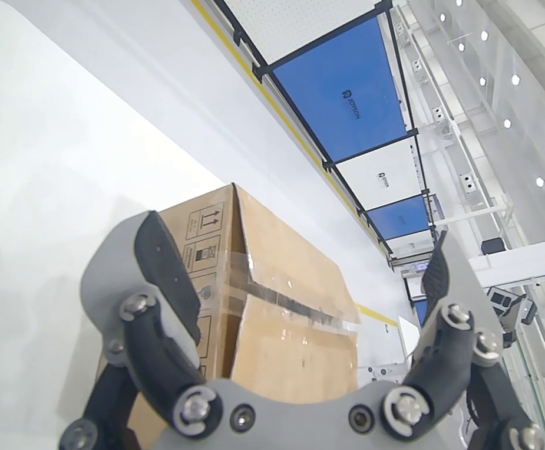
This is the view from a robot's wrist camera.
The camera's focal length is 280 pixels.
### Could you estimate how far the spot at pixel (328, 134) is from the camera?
302.7 centimetres from the camera.

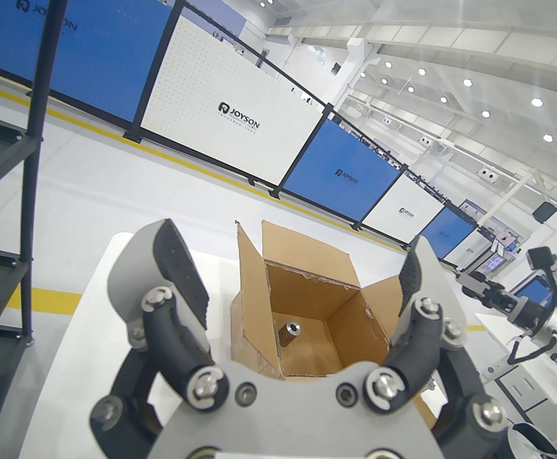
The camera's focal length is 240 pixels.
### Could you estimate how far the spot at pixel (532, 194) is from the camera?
494.8 centimetres from the camera.

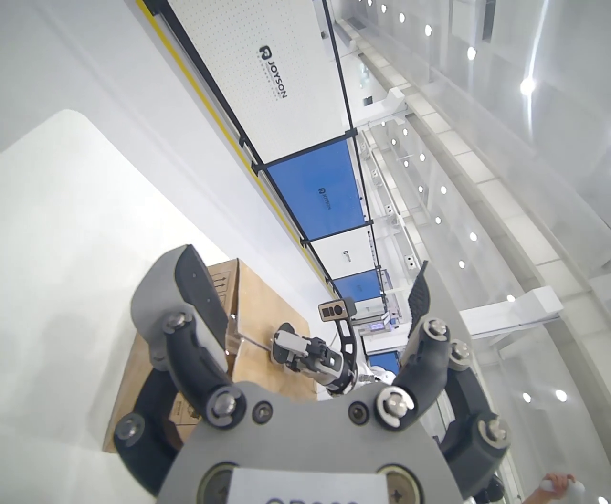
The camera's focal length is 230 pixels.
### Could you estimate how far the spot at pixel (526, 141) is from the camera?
395.0 centimetres from the camera.

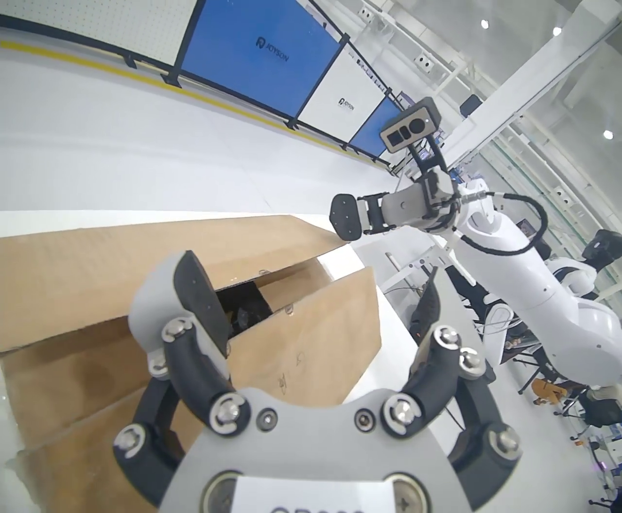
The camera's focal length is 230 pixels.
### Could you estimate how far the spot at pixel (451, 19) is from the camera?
454.0 centimetres from the camera.

